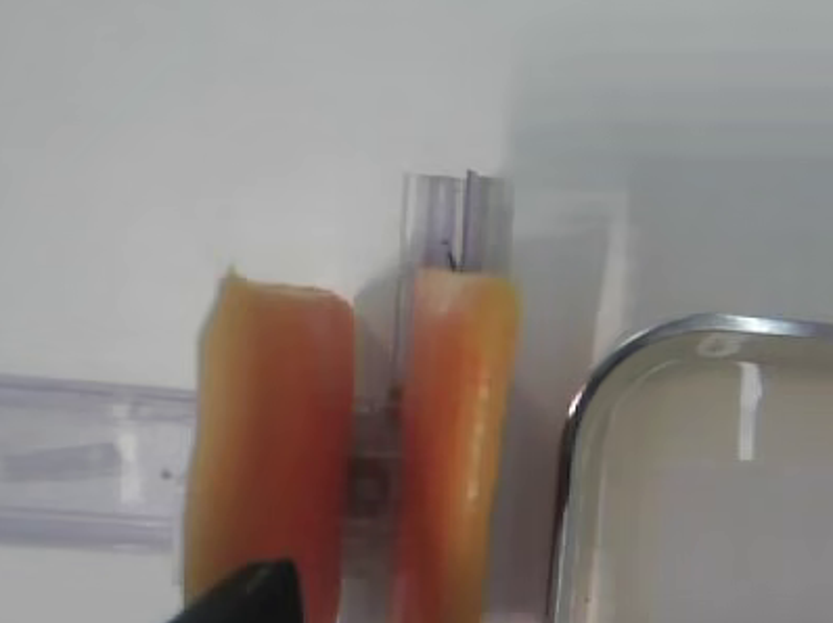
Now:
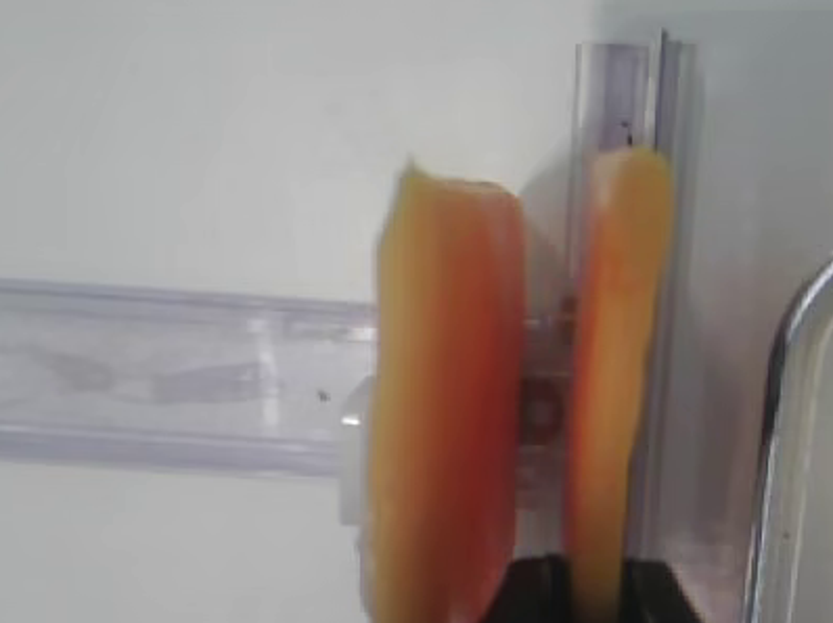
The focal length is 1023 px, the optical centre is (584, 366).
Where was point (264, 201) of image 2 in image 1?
[119, 299]
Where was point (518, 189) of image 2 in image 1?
[351, 294]
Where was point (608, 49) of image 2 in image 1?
[430, 180]
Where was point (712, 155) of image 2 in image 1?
[518, 271]
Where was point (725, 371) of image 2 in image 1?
[530, 453]
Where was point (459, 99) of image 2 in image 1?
[300, 216]
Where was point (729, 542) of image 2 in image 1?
[534, 606]
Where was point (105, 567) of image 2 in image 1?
out of view
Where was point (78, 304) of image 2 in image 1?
out of view
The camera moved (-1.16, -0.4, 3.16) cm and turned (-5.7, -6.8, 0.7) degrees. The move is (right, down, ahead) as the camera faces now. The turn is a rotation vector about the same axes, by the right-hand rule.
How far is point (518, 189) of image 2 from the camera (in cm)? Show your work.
Match in image 1: (351, 294)
Lens distortion: small
Corrected for the turn = (351, 294) rotated by (5.7, 6.8, -0.7) degrees = (473, 195)
Shift in x = 473 - 518 = -45 px
Pixels from centre = 473 - 584 = -111 px
Depth = (focal length * move right - pixels from centre * move ahead) / shift = (1023 * (-1.16) - (-111) * 3.16) / (-45) = (-1186.68 - (-350.76)) / (-45) = -835.92 / (-45) = 18.6 cm
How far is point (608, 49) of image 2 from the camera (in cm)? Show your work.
Match in image 1: (430, 180)
Lens distortion: small
Corrected for the turn = (430, 180) rotated by (5.7, 6.8, -0.7) degrees = (548, 76)
Shift in x = 548 - 608 = -60 px
Pixels from centre = 548 - 584 = -36 px
Depth = (focal length * move right - pixels from centre * move ahead) / shift = (1023 * (-1.16) - (-36) * 3.16) / (-60) = (-1186.68 - (-113.76)) / (-60) = -1072.92 / (-60) = 17.9 cm
